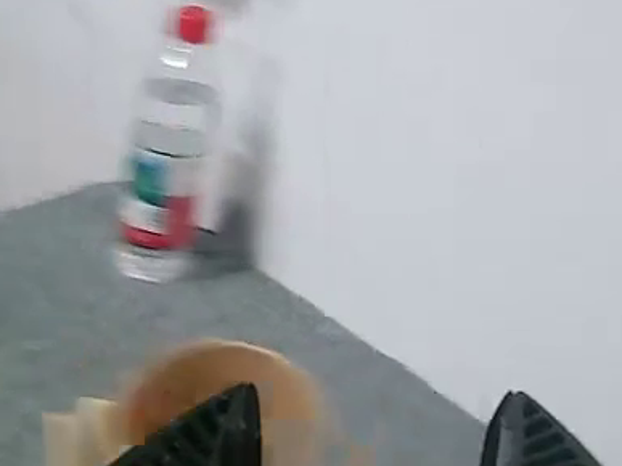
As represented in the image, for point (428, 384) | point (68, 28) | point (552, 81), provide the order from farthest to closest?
point (68, 28) → point (428, 384) → point (552, 81)

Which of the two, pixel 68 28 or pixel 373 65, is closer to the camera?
pixel 373 65

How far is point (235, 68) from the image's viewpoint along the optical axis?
1.923ft

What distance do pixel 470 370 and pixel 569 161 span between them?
0.168m

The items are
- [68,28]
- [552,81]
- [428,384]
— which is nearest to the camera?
[552,81]

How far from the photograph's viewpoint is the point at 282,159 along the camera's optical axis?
583 millimetres

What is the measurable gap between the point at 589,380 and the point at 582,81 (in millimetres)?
187

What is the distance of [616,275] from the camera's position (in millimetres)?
438

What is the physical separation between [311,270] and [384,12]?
0.700ft

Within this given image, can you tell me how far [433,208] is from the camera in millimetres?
505

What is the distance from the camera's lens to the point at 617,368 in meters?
0.453

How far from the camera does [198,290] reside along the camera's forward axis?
23.25 inches

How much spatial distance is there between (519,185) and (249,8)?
0.246 m

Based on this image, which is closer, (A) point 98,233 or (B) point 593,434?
(B) point 593,434

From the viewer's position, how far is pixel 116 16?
657 millimetres

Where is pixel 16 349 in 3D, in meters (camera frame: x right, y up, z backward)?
(-0.207, -0.082, -0.506)

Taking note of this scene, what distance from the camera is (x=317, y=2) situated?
0.518 m

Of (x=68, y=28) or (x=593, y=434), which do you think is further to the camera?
(x=68, y=28)

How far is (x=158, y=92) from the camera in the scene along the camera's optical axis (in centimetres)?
52.2

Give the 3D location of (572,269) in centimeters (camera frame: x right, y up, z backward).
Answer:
(16.1, -2.2, -45.4)

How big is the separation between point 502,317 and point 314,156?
18.3 cm

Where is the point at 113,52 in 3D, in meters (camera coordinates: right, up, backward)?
(-0.182, 0.167, -0.676)

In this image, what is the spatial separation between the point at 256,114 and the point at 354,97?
0.324 ft
